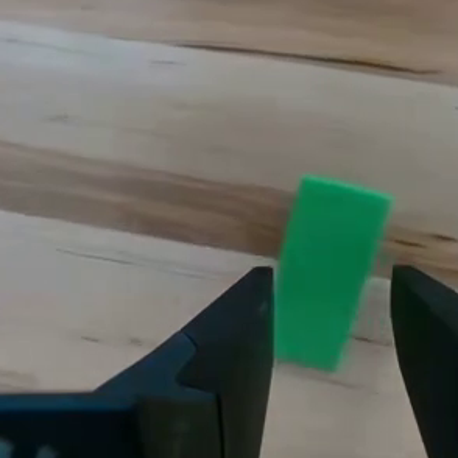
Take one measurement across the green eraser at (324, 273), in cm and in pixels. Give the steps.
Physical size ≈ 1.9 cm
Endpoints: (280, 260), (363, 285)
Apparent size = √((363 - 280)² + (285 - 260)²) = 87 px
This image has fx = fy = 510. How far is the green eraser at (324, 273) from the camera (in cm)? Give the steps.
Depth = focal length · physical size / apparent size = 510 · 1.9 / 87 = 11.1 cm
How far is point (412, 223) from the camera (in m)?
0.111
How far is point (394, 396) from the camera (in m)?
0.126
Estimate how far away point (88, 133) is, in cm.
11.4
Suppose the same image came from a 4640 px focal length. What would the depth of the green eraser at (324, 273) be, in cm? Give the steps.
Depth = focal length · physical size / apparent size = 4640 · 1.9 / 87 = 101.3 cm
